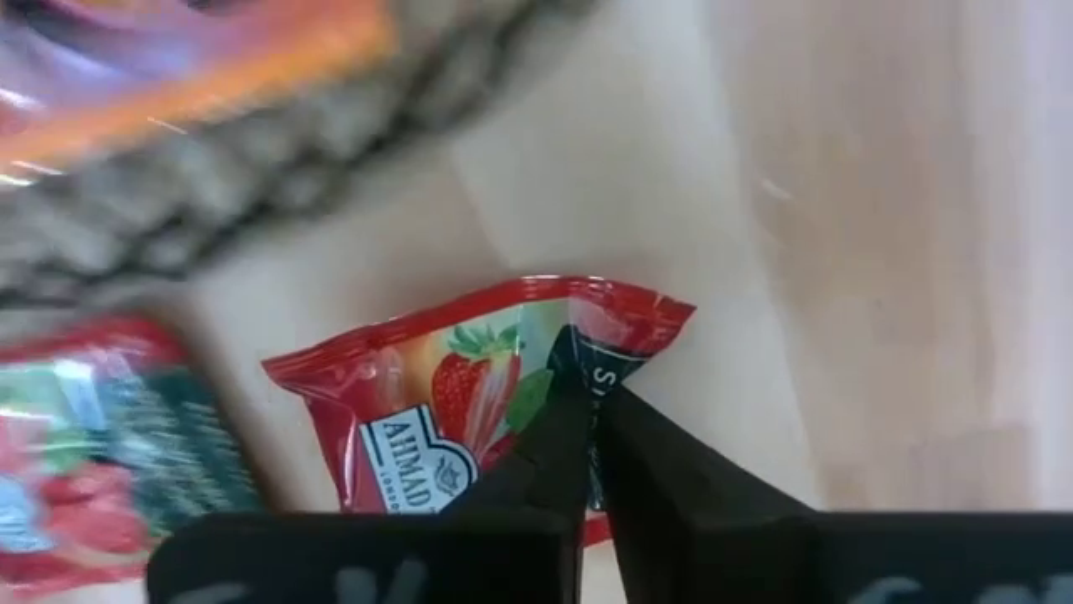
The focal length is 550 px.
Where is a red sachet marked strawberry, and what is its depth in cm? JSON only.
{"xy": [475, 376], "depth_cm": 9.4}
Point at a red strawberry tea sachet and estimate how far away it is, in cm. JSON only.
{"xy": [423, 386], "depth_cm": 9.4}
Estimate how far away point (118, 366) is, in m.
0.10
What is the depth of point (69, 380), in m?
0.10
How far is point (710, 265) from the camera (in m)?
0.09
